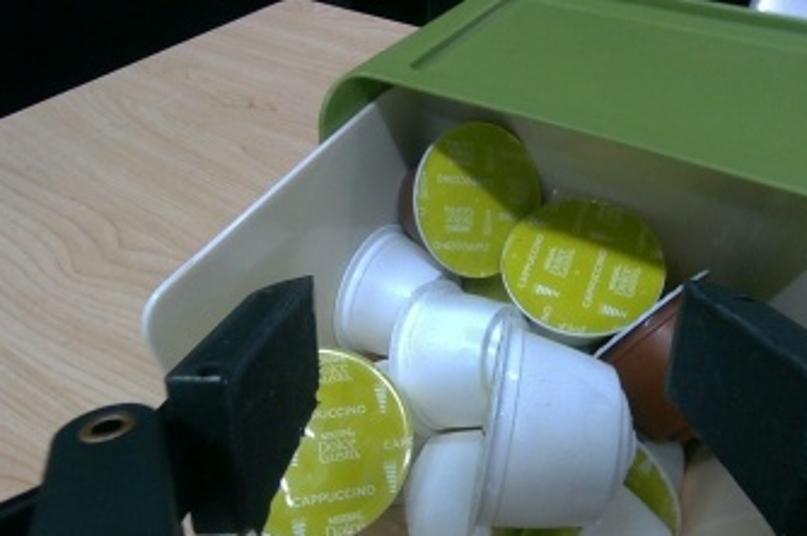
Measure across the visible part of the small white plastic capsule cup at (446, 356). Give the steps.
Physical size ≈ 4.2 cm
Opposite edges: (420, 424), (470, 296)
Size in the image = √((470 - 420)² + (424 - 296)²) = 137 px
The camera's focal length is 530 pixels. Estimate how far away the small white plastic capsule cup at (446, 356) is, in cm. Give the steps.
Distance = focal length · physical size / size in the image = 530 · 4.2 / 137 = 16.2 cm
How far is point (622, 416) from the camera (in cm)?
11.2
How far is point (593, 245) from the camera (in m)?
0.18
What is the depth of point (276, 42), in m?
0.49
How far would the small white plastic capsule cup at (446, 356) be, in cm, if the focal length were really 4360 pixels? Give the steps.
Distance = focal length · physical size / size in the image = 4360 · 4.2 / 137 = 133.7 cm
